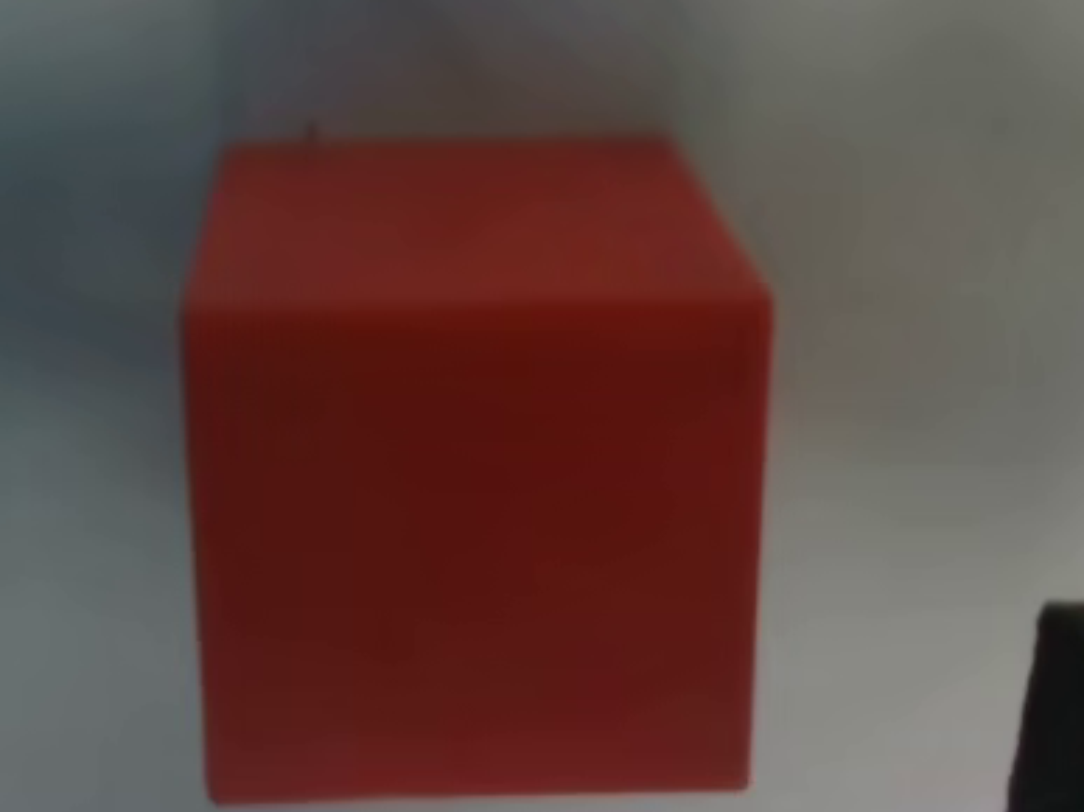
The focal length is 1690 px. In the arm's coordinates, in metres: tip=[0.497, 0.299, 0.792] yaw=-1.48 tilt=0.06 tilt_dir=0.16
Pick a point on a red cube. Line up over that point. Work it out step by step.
Red cube: pixel (469, 463)
Where the gripper would land: (409, 546)
Gap right in the picture ≈ 0.005 m
Gap up in the picture ≈ 0.008 m
Picture right, in the arm's axes = (cos(yaw), sin(yaw)) = (cos(-1.48), sin(-1.48)) = (0.091, -0.996)
Picture up, in the arm's axes = (-sin(yaw), cos(yaw)) = (0.996, 0.091)
Move = gap right × picture right + gap up × picture up = 0.005 × (0.091, -0.996) + 0.008 × (0.996, 0.091) = (0.008, -0.004) m
New position = tip + move = (0.497, 0.299) + (0.008, -0.004) = (0.505, 0.295) m
Length of the move = √(0.008² + (-0.004)²) = 0.009 m
Lined up before the move (within 0.02 m)? 0.009 < 0.02, so yes
